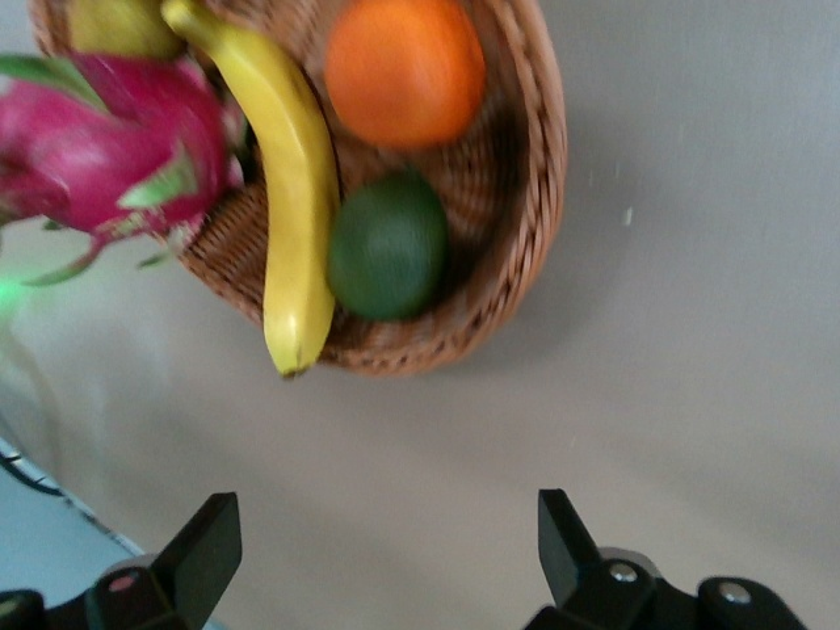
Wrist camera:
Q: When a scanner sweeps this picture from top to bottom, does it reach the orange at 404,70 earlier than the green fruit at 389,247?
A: yes
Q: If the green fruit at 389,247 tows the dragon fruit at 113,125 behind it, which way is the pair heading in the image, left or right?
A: right
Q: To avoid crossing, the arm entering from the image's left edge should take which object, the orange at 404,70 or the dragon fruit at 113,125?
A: the dragon fruit
